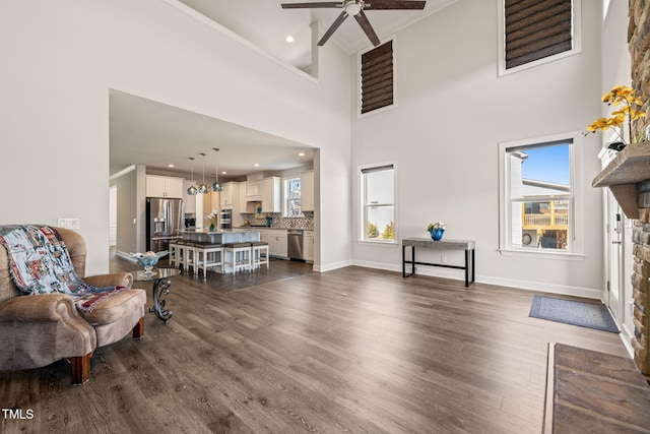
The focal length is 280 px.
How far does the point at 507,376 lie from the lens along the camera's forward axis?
2043 millimetres

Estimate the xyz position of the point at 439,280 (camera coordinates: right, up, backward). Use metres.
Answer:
(2.08, -1.15, -5.06)

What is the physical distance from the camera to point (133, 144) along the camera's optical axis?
5.69m

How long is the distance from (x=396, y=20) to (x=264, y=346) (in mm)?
6460

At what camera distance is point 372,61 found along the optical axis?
6.39m

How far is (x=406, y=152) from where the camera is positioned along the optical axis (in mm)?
5734

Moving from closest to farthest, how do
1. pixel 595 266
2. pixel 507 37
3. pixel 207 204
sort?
pixel 595 266
pixel 507 37
pixel 207 204

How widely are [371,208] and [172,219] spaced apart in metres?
6.18

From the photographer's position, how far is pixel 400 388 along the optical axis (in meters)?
1.90

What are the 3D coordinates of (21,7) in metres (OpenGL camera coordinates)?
(-2.90, 2.00, -2.66)

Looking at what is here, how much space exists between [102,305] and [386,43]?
6674 millimetres

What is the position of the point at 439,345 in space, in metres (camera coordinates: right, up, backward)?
(1.04, -1.17, -2.54)

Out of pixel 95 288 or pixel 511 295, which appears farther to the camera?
pixel 511 295

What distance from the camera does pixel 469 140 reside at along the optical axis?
194 inches

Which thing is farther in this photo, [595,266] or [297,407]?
[595,266]

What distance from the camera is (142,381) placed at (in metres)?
1.99

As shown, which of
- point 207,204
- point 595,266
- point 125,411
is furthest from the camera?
point 207,204

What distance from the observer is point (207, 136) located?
16.7 ft

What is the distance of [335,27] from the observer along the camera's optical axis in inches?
163

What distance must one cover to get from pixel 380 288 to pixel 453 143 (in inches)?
116

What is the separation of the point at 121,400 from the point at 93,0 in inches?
158

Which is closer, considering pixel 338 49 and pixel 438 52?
pixel 438 52

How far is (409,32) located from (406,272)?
4.91 meters
